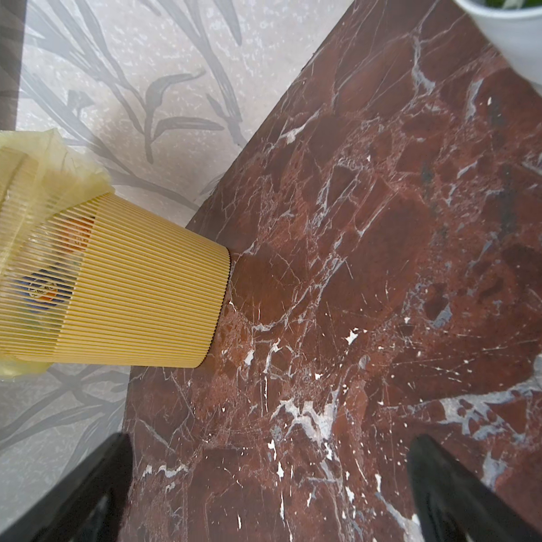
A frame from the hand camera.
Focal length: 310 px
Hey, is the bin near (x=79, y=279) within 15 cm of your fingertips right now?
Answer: nope
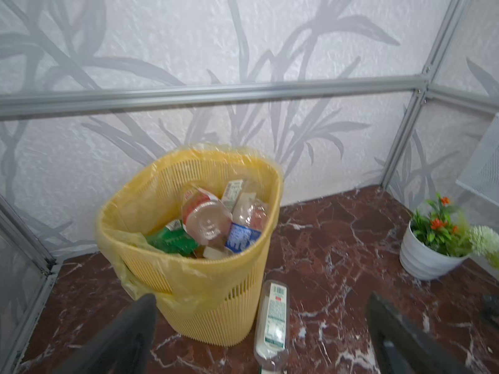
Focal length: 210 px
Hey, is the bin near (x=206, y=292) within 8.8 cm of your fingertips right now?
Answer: nope
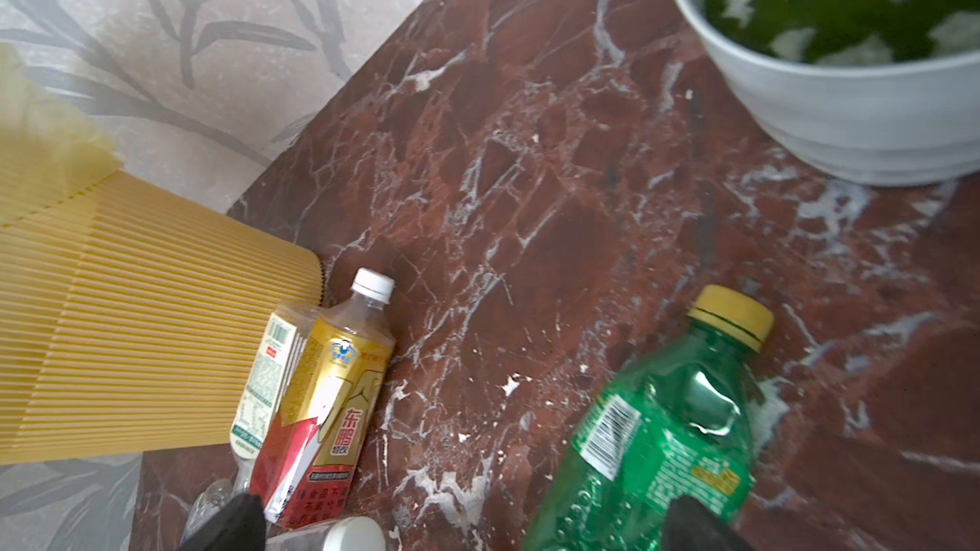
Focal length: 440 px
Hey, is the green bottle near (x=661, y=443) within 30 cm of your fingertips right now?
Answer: yep
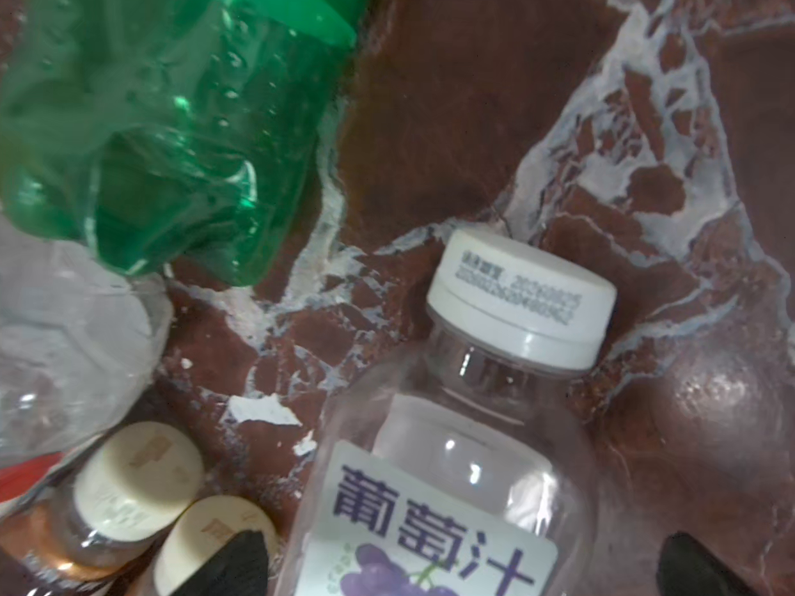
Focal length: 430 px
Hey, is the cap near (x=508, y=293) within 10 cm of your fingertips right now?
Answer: yep
